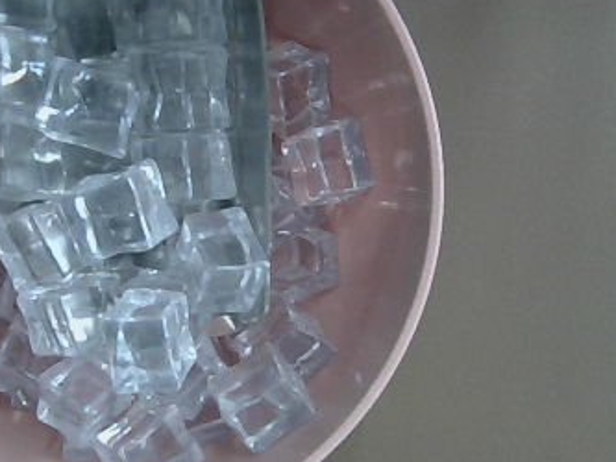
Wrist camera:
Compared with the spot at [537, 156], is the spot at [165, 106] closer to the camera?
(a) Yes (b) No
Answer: (a)
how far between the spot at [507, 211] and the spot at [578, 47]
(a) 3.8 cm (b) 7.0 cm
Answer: (b)
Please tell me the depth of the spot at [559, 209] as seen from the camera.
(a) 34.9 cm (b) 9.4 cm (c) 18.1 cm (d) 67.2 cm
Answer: (a)
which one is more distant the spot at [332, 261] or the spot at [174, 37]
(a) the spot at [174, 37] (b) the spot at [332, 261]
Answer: (b)
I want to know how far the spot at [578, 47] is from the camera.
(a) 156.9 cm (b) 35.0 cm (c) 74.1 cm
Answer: (b)
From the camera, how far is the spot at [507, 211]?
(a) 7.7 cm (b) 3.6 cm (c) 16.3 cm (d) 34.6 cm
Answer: (d)
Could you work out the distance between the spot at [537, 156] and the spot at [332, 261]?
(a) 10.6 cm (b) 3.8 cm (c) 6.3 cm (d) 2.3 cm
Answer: (a)
